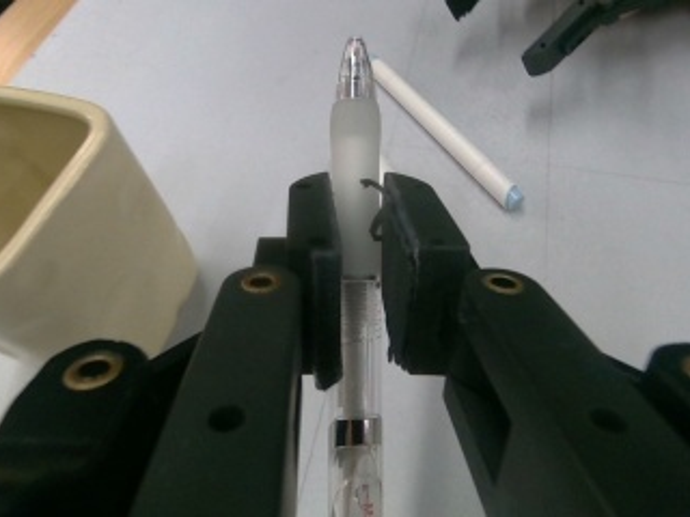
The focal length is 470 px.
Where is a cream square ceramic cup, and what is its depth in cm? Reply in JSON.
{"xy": [26, 242], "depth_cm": 13.7}
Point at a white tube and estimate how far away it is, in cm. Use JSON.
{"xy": [458, 145], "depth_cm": 26.5}
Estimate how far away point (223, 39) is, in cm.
35.8
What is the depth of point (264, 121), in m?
0.305
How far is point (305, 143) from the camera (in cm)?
29.2
